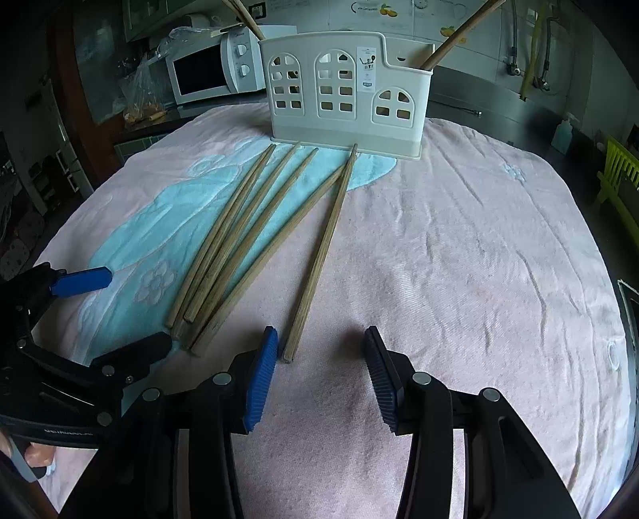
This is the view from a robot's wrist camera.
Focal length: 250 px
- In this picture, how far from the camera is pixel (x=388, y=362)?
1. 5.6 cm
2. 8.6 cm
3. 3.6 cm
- 2
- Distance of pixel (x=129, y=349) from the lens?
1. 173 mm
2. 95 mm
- 2
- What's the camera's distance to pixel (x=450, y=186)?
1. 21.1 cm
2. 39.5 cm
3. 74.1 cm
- 1
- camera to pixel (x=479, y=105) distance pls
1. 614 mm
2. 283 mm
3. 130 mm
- 1
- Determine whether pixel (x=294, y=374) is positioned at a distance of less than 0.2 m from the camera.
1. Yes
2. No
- 1
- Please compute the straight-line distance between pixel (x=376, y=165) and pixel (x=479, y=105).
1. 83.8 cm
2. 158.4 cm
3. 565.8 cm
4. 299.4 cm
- 1
